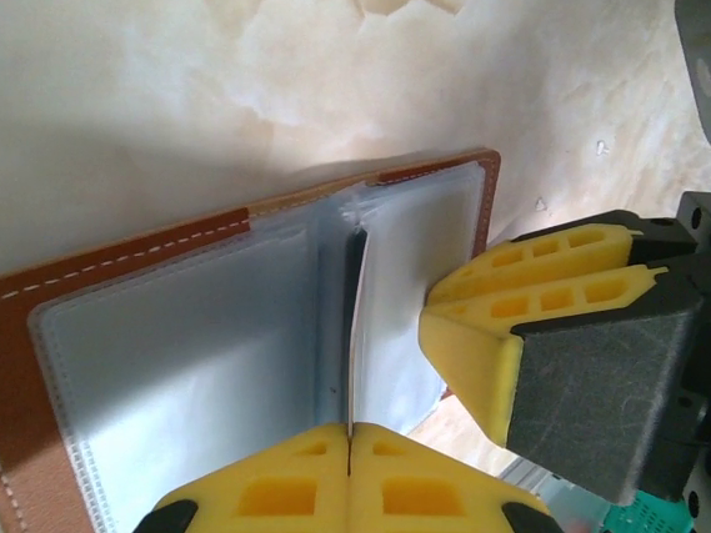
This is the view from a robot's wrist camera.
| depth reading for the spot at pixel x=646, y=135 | 10.7 in. |
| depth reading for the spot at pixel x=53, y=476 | 3.8 in. |
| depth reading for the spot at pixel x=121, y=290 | 3.7 in. |
